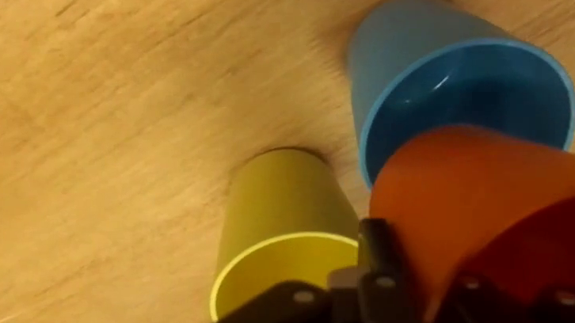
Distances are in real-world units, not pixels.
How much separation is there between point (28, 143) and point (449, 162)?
0.210m

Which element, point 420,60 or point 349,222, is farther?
point 349,222

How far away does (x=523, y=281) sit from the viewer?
0.628ft

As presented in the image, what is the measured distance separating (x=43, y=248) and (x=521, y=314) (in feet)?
0.905

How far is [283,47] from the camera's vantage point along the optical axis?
270 millimetres

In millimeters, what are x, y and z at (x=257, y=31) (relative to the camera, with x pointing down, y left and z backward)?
(-59, 13, -265)

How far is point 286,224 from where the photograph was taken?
22.7 cm

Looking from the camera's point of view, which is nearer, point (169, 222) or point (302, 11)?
point (302, 11)

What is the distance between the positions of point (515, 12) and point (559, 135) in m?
0.090

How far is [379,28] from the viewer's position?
23.9cm

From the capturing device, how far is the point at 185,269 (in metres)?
0.337

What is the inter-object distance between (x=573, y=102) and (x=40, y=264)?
278 mm

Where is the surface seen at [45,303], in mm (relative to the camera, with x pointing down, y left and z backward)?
(85, 144, -340)

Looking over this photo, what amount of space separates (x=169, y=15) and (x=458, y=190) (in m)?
0.162

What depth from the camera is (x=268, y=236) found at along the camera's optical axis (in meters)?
0.222

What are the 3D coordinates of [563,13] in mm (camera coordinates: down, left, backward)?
(-69, -128, -275)

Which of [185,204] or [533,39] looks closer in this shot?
[533,39]

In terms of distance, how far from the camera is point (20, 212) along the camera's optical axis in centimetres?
30.4

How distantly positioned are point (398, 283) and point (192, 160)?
0.189 metres

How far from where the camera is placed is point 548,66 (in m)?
0.193

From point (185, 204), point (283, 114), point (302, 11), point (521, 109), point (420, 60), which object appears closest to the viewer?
point (420, 60)

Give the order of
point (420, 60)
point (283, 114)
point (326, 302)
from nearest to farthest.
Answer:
1. point (326, 302)
2. point (420, 60)
3. point (283, 114)

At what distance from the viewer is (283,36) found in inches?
10.54
